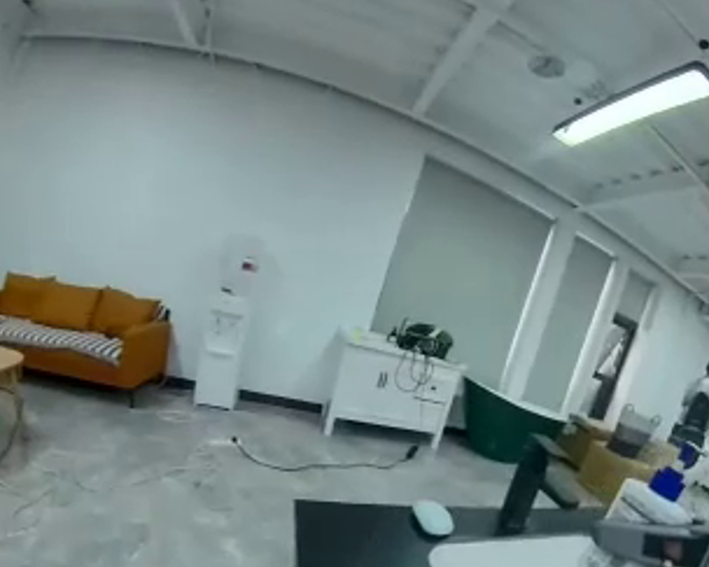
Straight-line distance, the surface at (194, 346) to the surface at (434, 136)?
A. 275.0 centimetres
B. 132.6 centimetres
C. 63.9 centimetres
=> A. 275.0 centimetres
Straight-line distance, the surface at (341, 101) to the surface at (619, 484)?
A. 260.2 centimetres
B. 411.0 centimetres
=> B. 411.0 centimetres
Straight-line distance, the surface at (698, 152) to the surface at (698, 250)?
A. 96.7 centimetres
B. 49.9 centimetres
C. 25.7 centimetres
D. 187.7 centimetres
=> D. 187.7 centimetres
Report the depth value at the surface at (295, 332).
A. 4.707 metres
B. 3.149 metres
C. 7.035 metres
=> B. 3.149 metres
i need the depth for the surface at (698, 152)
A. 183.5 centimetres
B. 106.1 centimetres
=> A. 183.5 centimetres
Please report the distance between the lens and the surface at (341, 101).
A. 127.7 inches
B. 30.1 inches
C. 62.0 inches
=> A. 127.7 inches
